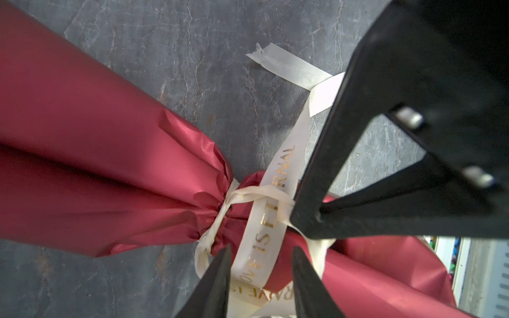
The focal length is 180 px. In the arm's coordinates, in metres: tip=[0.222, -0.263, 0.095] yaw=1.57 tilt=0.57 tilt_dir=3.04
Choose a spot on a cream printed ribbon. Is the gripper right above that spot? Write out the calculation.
Cream printed ribbon: at (264, 243)
Going straight down, the gripper lands at: (254, 245)
Gap right in the picture ≈ 0.006 m
Gap up in the picture ≈ 0.002 m
Picture right, in the arm's axes = (cos(yaw), sin(yaw)) = (cos(1.57), sin(1.57)) = (0.001, 1.000)
Picture up, in the arm's axes = (-sin(yaw), cos(yaw)) = (-1.000, 0.001)
Move = gap right × picture right + gap up × picture up = 0.006 × (0.001, 1.000) + 0.002 × (-1.000, 0.001) = (-0.002, 0.006) m
New position = tip + move = (0.222, -0.263) + (-0.002, 0.006) = (0.220, -0.257) m
Distance to move = √((-0.002)² + 0.006²) = 0.006 m
Lined up (within 0.02 m)? 0.006 < 0.02, so yes
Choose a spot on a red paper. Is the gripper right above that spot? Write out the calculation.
Red paper: at (115, 179)
Going straight down, the gripper lands at: (254, 245)
Gap right in the picture ≈ -0.083 m
Gap up in the picture ≈ 0.039 m
Picture right, in the arm's axes = (cos(yaw), sin(yaw)) = (cos(1.57), sin(1.57)) = (0.001, 1.000)
Picture up, in the arm's axes = (-sin(yaw), cos(yaw)) = (-1.000, 0.001)
Move = gap right × picture right + gap up × picture up = -0.083 × (0.001, 1.000) + 0.039 × (-1.000, 0.001) = (-0.039, -0.083) m
New position = tip + move = (0.222, -0.263) + (-0.039, -0.083) = (0.183, -0.346) m
Distance to move = √((-0.039)² + (-0.083)²) = 0.092 m
Lined up (within 0.02 m)? 0.092 ≥ 0.02, so no
